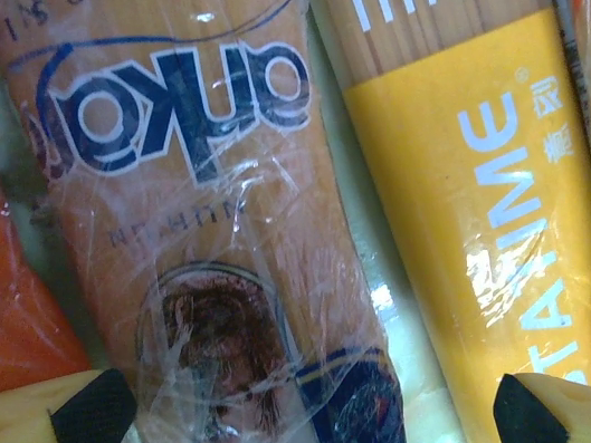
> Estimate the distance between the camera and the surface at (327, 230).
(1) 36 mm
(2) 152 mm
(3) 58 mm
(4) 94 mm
4
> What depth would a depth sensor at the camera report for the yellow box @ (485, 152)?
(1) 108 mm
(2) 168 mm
1
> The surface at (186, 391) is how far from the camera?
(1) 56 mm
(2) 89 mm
2
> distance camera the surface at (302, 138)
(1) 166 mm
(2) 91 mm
2
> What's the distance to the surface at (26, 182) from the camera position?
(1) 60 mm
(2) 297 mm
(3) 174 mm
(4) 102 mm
4
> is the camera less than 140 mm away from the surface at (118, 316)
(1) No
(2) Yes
2
